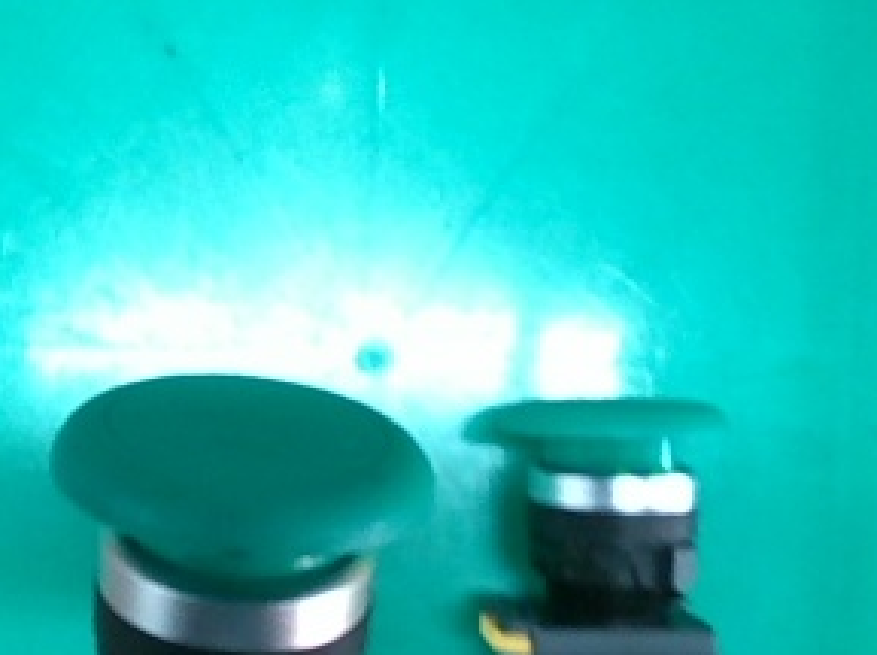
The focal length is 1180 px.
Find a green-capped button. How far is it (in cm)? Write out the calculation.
Pixel: (247, 480)
Edges: (59, 483), (432, 483)
Apparent size = 432 - 59 = 373 px
Physical size ≈ 4.1 cm
Depth = focal length × physical size / apparent size = 1180 × 4.1 / 373 = 13.0 cm
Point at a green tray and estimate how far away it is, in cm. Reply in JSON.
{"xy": [438, 71], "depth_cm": 22.4}
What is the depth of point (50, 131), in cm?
22.2
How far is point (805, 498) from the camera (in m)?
0.228
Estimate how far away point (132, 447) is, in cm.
12.8
